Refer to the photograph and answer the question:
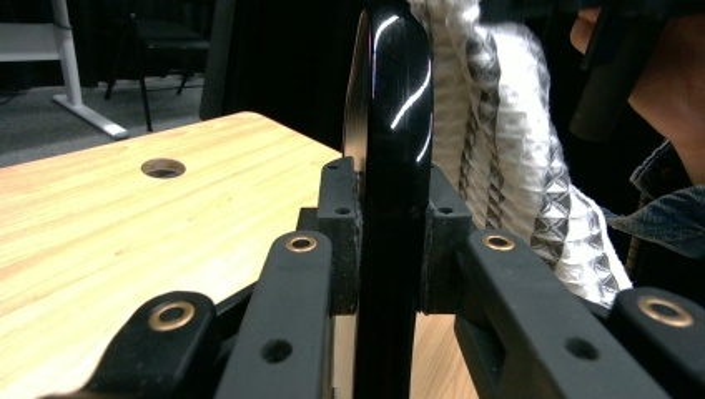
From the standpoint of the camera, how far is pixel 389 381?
8.8 cm

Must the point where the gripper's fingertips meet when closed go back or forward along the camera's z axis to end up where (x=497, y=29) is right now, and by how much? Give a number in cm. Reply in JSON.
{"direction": "forward", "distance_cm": 4.5}

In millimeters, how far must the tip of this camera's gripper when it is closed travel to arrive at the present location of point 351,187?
13

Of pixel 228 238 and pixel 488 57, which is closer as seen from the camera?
pixel 488 57

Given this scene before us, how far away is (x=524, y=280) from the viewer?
0.213 feet

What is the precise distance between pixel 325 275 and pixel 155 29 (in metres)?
2.122

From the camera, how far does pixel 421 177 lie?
84mm

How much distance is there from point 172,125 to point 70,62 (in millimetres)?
475

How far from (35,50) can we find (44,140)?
39.6 centimetres

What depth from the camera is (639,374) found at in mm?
46

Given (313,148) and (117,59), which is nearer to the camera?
(313,148)

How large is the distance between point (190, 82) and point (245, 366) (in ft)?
8.742

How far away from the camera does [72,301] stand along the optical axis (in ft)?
0.877

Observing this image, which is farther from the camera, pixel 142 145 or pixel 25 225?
pixel 142 145

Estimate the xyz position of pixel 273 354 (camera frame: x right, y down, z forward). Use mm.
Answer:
(-11, 23, 52)

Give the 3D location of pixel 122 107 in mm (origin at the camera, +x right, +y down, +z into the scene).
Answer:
(-1212, -491, 1889)

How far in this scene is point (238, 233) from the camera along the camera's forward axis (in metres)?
0.378

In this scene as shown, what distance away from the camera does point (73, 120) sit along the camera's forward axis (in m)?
1.654

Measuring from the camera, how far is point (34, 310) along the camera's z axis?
25.6 cm

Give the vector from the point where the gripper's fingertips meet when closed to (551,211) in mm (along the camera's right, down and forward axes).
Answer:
(82, 10, 49)

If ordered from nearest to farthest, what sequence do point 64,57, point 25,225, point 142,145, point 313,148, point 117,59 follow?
point 25,225, point 142,145, point 313,148, point 64,57, point 117,59

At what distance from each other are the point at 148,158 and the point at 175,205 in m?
0.106

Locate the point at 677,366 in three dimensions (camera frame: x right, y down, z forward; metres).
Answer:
(0.045, 0.023, 0.050)

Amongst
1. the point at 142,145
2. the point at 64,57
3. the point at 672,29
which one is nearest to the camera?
the point at 672,29

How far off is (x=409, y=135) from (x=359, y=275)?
34mm

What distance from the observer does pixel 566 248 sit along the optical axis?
157 mm

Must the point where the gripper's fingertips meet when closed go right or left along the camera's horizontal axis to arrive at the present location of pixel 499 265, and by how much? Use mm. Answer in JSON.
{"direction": "right", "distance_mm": 24}
